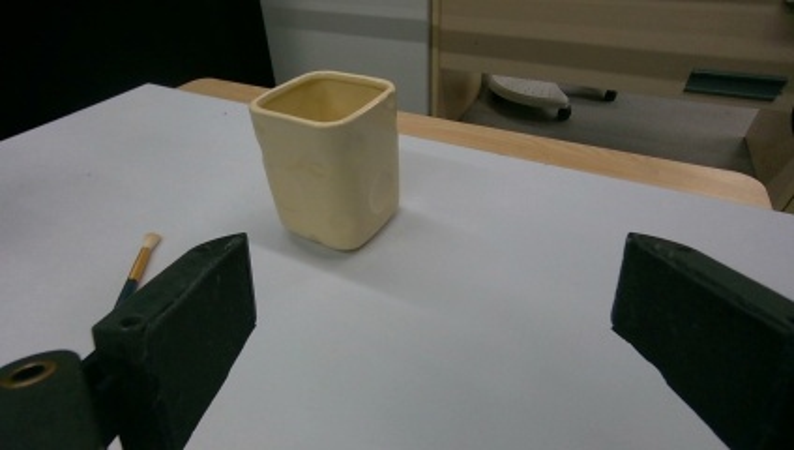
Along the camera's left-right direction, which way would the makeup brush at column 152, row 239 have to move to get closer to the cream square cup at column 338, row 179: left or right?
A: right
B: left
A
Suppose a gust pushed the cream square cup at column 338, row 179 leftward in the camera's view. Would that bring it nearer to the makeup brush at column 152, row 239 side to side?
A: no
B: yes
B
